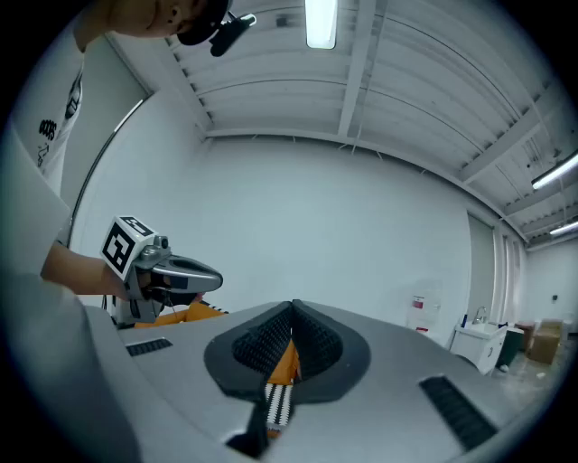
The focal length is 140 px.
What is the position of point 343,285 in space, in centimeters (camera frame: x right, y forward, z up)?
(51.1, 122.5, -50.9)

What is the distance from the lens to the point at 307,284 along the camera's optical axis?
1258mm

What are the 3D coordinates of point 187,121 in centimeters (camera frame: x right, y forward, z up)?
(-151.4, 138.5, 162.7)

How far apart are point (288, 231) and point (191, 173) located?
182.7 cm

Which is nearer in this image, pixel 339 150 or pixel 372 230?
pixel 372 230

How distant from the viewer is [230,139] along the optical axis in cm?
191.5

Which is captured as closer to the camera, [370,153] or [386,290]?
[386,290]

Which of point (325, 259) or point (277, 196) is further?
point (277, 196)

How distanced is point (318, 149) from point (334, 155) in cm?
24.1

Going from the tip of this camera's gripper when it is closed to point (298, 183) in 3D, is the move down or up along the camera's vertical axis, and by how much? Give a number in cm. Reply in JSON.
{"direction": "up", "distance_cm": 63.8}

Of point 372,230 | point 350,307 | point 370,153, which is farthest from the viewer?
point 370,153

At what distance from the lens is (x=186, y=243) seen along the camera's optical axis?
1.479m

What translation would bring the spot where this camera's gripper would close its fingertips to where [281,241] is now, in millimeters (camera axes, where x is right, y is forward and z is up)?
(-88, 1284, -42)

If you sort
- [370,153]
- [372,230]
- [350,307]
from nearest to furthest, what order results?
[350,307]
[372,230]
[370,153]

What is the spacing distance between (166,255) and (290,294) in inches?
47.64

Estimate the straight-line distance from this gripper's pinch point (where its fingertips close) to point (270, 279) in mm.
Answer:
1273

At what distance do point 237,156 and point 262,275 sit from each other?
5.506 ft

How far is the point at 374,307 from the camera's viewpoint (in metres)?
1.131

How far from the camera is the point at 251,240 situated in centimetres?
142.1

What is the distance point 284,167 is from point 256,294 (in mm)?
1505

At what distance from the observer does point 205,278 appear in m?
0.182

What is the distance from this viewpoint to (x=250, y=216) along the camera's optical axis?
58.95 inches

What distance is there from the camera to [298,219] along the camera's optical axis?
4.726ft

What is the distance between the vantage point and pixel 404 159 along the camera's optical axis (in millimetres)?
1399

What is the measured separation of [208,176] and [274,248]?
1454 mm

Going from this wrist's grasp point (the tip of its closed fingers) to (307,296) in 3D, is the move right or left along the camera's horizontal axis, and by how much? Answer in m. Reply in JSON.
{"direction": "right", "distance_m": 0.167}

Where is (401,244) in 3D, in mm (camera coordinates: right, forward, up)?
(1221, 1266, -132)
